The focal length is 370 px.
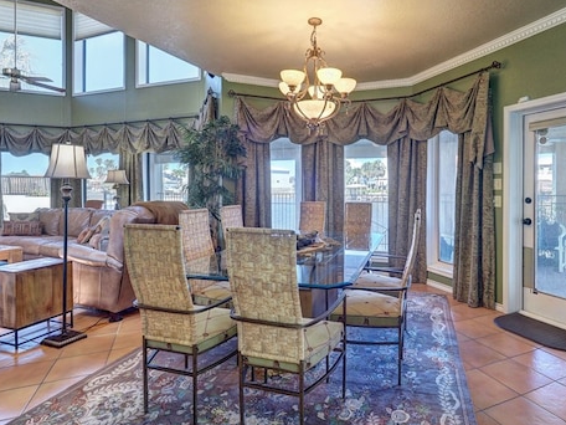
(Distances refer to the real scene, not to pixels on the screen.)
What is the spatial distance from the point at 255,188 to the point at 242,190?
167mm

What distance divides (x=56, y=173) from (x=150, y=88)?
14.1 feet

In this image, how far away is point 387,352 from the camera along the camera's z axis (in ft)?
9.16

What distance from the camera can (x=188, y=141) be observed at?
4763 millimetres

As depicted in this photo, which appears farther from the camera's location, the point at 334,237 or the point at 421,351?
the point at 334,237

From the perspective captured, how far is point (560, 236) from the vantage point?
121 inches

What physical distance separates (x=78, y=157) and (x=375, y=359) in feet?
9.68

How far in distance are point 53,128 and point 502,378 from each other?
8.52 m

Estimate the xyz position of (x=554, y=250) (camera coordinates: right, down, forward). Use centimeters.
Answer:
(248, 35, 313)

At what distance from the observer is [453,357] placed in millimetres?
2630

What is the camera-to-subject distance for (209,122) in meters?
4.59

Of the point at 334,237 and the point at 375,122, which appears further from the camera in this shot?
the point at 375,122

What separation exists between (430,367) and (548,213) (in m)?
1.89

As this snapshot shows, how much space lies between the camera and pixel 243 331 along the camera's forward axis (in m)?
1.97

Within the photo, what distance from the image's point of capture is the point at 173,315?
2111 millimetres

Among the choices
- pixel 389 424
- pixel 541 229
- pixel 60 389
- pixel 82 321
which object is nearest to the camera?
pixel 389 424

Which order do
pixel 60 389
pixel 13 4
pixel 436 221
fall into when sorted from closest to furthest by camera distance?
pixel 60 389 < pixel 436 221 < pixel 13 4

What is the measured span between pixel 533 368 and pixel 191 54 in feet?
13.8

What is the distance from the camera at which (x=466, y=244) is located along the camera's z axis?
3.80 metres

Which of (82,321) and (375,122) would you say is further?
(375,122)

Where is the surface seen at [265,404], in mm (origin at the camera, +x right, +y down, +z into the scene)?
(-89, 1096, 2200)

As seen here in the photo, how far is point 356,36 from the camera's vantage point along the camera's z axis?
337 centimetres

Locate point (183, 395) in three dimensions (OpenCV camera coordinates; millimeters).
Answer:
(-581, 1091, 2355)
